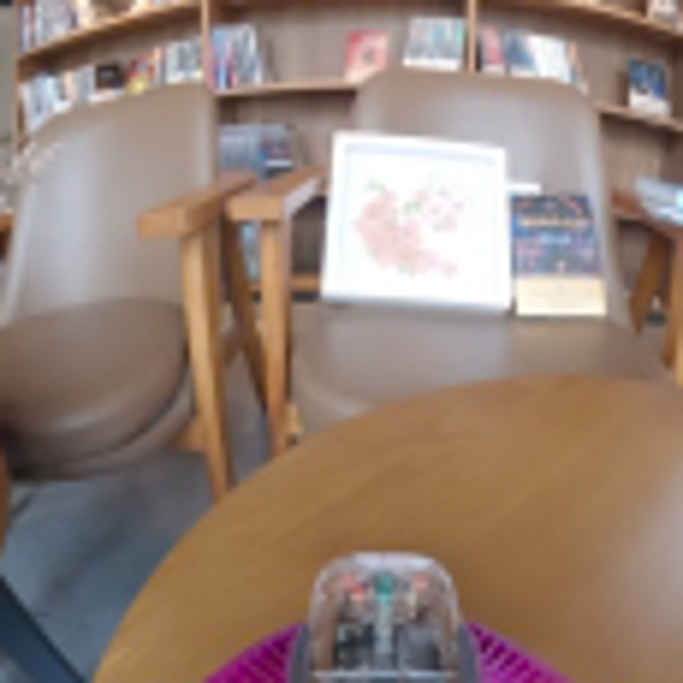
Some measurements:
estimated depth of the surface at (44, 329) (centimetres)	82.3
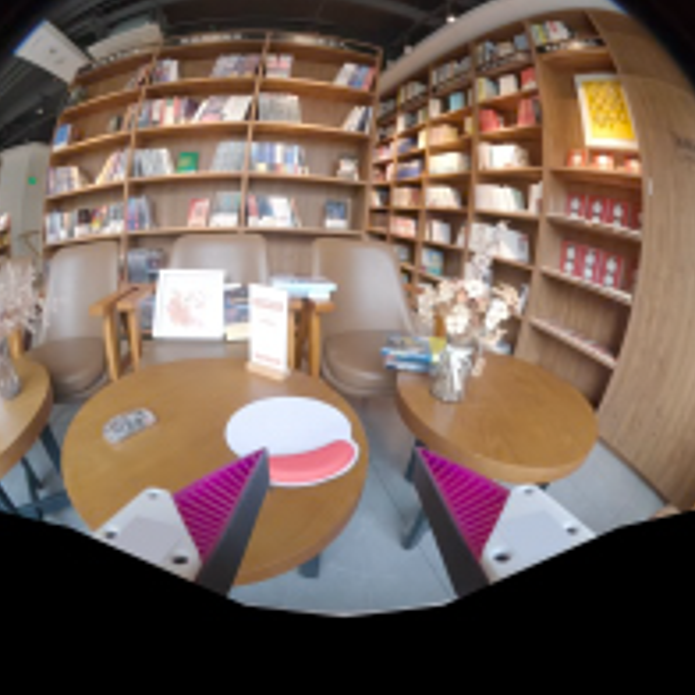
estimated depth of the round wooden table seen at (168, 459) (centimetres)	43.0
